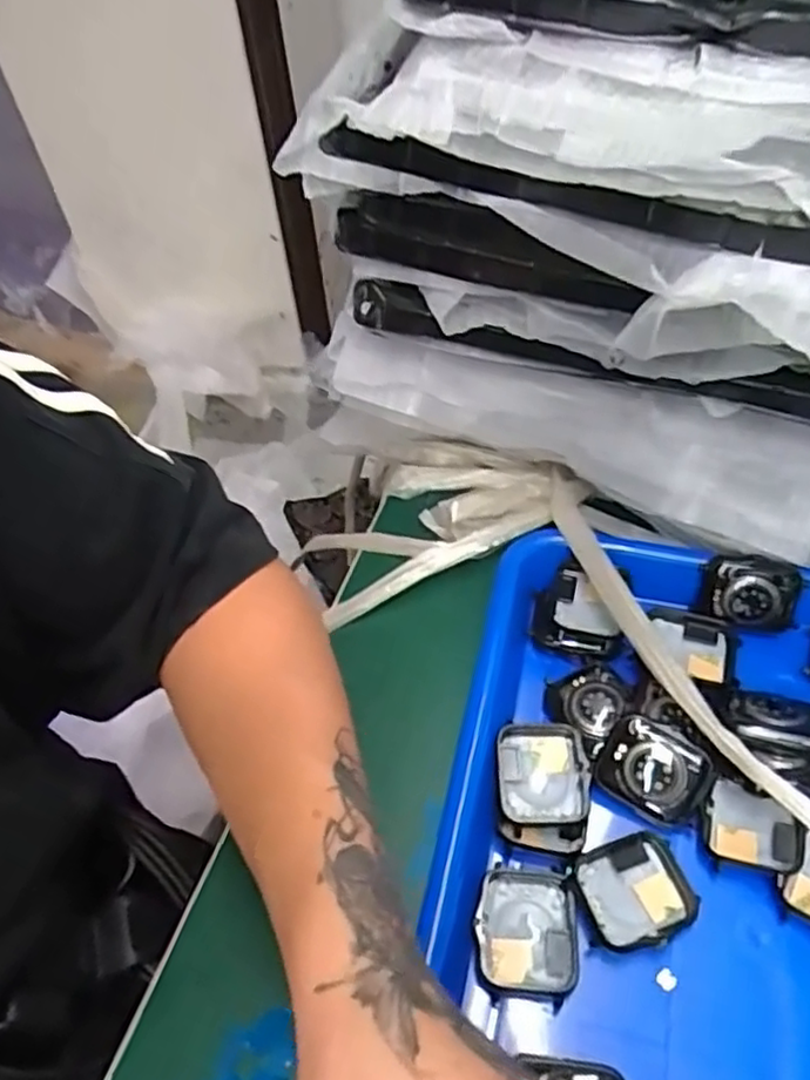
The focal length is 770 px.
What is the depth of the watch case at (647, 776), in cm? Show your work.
Opposite edges: (608, 739), (702, 800)
True size ~ 4.8 cm
Size in pixels = sqrt((702 - 608)**2 + (800 - 739)**2) = 112 px
Distance from the camera = focal length * true size / size in pixels = 770 * 4.8 / 112 = 33.0 cm
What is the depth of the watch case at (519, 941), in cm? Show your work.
Opposite edges: (523, 869), (523, 996)
True size ~ 4.9 cm
Size in pixels = 996 - 869 = 127 px
Distance from the camera = focal length * true size / size in pixels = 770 * 4.9 / 127 = 29.7 cm
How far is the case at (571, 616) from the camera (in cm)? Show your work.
Opposite edges: (574, 562), (574, 655)
True size ~ 4.5 cm
Size in pixels = 655 - 562 = 93 px
Distance from the camera = focal length * true size / size in pixels = 770 * 4.5 / 93 = 37.3 cm
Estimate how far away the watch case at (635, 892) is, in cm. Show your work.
Opposite edges: (611, 841), (660, 943)
True size ~ 4.5 cm
Size in pixels = sqrt((660 - 611)**2 + (943 - 841)**2) = 113 px
Distance from the camera = focal length * true size / size in pixels = 770 * 4.5 / 113 = 30.7 cm
